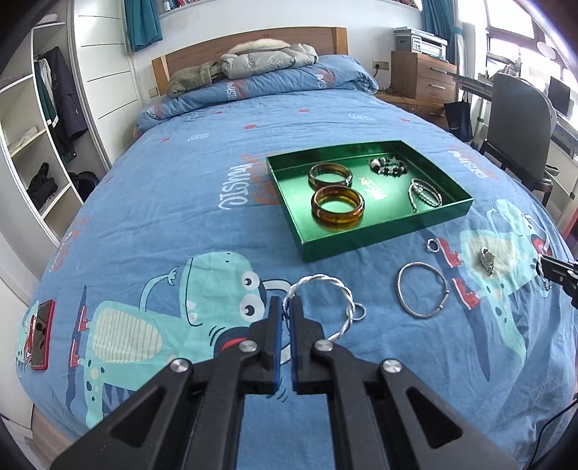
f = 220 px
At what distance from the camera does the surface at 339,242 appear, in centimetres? Approximately 24.6 centimetres.
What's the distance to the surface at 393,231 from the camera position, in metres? 0.257 metres from the camera.
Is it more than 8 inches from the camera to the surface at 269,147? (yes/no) Yes
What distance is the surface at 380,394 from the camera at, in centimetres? It's about 6.0 centimetres away.
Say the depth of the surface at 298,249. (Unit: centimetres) 26.4 centimetres, roughly.
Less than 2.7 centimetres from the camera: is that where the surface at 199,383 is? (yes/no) No
